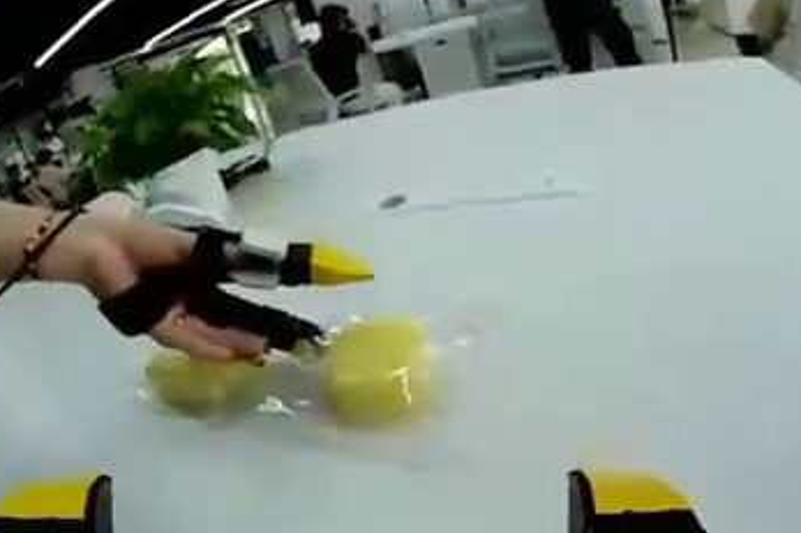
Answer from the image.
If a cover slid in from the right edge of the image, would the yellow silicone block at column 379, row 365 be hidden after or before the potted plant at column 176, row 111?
before
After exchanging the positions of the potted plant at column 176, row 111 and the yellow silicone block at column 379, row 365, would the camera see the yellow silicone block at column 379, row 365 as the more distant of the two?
yes
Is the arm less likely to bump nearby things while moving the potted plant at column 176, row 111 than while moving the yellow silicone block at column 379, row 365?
no
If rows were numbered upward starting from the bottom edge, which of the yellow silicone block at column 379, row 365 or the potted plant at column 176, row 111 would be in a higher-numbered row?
the potted plant
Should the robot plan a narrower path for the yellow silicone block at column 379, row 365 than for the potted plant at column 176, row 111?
yes
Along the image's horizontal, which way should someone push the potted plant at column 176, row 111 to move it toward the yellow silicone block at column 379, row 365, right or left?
right
